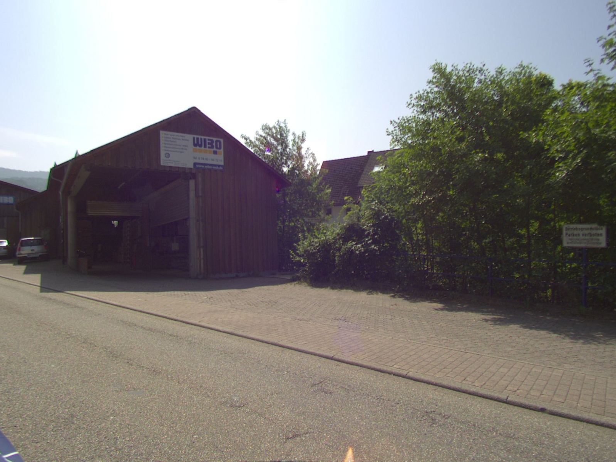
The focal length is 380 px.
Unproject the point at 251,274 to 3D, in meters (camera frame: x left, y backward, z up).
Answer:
(2.84, -18.92, -2.09)

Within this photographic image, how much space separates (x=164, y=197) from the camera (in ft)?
69.5

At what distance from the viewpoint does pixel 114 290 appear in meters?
11.8

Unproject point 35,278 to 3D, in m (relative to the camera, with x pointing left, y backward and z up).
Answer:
(11.11, -15.02, -1.90)

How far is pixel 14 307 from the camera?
8.30 metres

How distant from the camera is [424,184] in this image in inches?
483

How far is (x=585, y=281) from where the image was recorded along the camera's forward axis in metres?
10.2

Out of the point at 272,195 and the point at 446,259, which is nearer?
the point at 446,259

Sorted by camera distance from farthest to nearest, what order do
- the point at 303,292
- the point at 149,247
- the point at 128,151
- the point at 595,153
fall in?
the point at 149,247 → the point at 128,151 → the point at 303,292 → the point at 595,153

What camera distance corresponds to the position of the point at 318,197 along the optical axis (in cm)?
2274

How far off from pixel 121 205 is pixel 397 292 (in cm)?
1911

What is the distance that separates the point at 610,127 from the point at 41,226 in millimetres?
32226

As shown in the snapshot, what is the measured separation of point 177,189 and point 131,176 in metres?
2.32

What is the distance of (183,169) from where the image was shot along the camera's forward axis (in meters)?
17.1

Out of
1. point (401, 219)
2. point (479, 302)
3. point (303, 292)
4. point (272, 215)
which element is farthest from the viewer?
point (272, 215)

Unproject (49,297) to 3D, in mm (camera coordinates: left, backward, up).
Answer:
(7010, -9997, -1741)

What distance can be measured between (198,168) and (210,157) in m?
0.83

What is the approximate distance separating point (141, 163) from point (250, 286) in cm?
715

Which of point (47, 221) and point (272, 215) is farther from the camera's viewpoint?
point (47, 221)

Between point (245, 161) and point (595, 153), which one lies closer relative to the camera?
point (595, 153)

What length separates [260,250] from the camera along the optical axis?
63.6 feet

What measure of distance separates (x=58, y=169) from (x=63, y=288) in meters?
12.2

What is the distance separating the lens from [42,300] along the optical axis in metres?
9.44
